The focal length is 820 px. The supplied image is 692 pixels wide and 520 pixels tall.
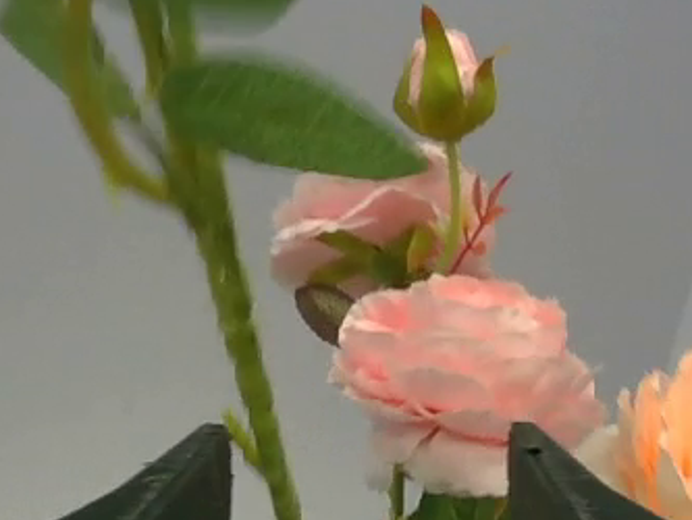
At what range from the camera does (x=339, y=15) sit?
1.600 ft

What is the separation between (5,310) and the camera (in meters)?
0.506

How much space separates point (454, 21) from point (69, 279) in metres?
0.281

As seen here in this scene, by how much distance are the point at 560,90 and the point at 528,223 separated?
9.3cm

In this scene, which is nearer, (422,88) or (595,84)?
(422,88)

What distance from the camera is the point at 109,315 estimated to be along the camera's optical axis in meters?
0.523

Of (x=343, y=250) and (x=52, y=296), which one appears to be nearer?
(x=343, y=250)

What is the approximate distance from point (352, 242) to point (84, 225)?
0.287 m

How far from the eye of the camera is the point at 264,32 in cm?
48.1

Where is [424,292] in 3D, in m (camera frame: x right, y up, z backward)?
(0.021, -0.009, -0.219)

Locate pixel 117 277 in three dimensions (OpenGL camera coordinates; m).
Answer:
(-0.141, -0.012, -0.515)

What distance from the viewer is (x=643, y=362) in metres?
0.657

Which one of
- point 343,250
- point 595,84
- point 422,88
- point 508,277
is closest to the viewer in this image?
point 422,88

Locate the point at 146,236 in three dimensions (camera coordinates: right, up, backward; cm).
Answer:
(-12.1, 1.4, -51.0)

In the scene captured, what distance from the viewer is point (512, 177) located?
558mm

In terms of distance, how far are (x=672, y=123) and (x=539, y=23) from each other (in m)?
0.131

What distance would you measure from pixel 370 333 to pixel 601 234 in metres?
0.422

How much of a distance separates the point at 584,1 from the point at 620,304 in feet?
0.761

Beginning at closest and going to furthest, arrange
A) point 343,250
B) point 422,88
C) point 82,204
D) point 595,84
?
point 422,88 → point 343,250 → point 82,204 → point 595,84

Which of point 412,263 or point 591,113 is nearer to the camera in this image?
point 412,263

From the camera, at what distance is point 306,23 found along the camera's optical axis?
1.594ft

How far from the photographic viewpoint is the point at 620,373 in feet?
2.147

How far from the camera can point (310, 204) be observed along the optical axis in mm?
265
